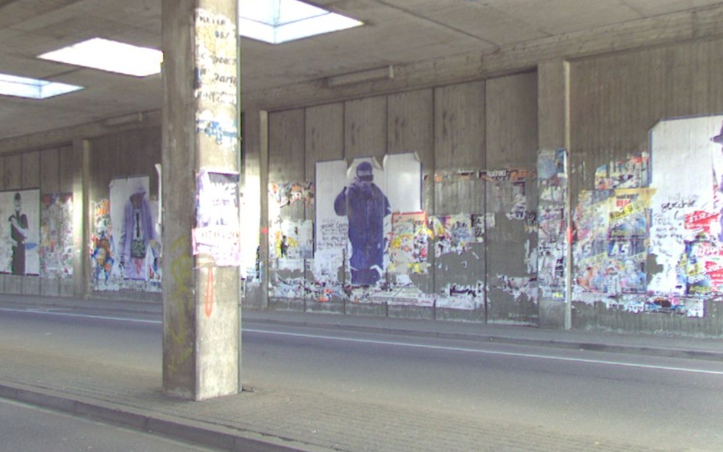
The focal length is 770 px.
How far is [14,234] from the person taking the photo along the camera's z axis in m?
24.2

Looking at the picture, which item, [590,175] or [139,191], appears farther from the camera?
[139,191]

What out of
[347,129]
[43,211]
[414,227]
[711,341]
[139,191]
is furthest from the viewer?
[43,211]

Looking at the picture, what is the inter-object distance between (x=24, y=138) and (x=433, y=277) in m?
15.2

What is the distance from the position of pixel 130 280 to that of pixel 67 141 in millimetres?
4757

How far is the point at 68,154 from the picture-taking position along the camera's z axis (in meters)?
22.4

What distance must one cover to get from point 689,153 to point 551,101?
7.62 feet

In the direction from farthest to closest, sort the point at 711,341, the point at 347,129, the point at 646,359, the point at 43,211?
the point at 43,211
the point at 347,129
the point at 711,341
the point at 646,359

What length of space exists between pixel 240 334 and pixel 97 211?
52.1 feet

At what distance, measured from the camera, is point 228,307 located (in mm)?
6806

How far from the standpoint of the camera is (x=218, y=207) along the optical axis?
6769 millimetres

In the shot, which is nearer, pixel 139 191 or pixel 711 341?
pixel 711 341

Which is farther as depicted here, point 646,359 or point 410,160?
point 410,160

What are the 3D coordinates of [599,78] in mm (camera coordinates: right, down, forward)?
(3903, -2370, 13044)

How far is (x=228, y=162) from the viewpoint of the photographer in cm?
685

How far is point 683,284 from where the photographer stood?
12.2m

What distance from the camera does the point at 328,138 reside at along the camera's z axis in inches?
649

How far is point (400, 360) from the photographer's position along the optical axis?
996cm

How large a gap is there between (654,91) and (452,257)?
449 cm

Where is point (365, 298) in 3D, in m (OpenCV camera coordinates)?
(0.07, 1.46, 15.81)

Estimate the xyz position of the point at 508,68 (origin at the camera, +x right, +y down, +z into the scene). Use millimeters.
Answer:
(2554, -2702, 13800)

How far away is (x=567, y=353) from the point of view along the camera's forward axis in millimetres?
11389

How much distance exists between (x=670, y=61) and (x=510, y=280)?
435 centimetres
